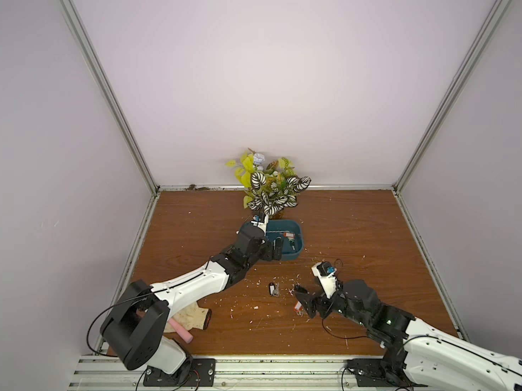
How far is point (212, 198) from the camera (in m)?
1.266
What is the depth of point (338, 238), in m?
1.061
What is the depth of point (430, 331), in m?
0.535
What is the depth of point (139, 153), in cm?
110.3
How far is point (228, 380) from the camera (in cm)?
74.6
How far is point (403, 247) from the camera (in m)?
1.050
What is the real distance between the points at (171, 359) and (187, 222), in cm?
60.9
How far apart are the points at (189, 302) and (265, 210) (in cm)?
43.1
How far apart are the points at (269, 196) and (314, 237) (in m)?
0.303
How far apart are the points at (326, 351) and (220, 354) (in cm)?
32.6
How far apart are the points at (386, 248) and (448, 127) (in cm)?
50.3
